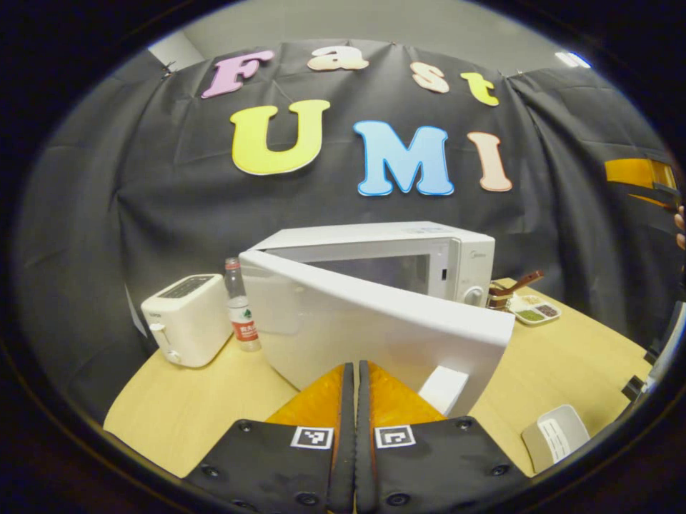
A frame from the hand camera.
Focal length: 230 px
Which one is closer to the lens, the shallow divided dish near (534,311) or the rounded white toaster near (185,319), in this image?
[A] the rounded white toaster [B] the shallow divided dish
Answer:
[A]
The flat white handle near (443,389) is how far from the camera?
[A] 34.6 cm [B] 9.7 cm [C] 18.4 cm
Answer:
[B]
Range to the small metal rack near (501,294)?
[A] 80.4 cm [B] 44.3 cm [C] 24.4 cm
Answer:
[B]
